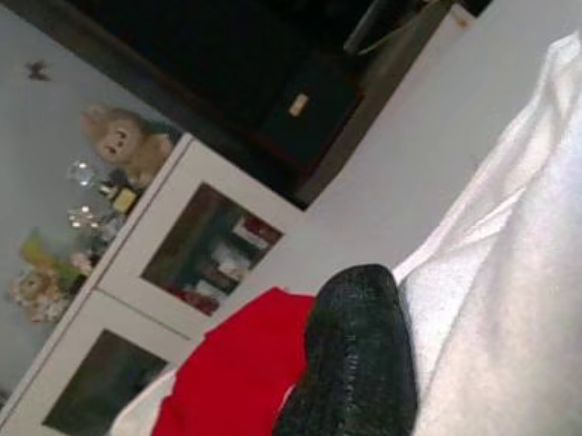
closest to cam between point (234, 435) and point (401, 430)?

point (401, 430)

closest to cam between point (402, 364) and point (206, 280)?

point (402, 364)

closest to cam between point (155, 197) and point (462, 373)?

point (462, 373)

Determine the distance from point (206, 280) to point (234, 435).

81.5 cm

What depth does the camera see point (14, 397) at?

119.4 cm

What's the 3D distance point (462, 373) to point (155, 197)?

119.8 cm

